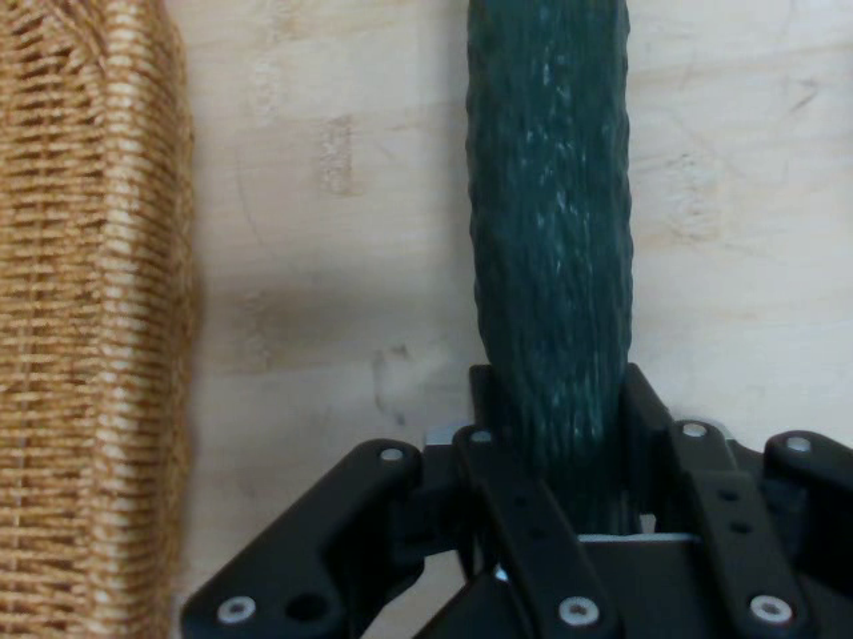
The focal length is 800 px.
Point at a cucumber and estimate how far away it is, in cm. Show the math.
Position in the image: (547, 59)
Edge pixels: (475, 267), (629, 264)
Size in pixels = √((629 - 475)² + (267 - 264)²) = 154 px
True size ≈ 3.4 cm
Distance = focal length × true size / size in pixels = 800 × 3.4 / 154 = 17.7 cm
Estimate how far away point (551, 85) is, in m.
0.18
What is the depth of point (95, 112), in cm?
23.2
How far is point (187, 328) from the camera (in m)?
0.23
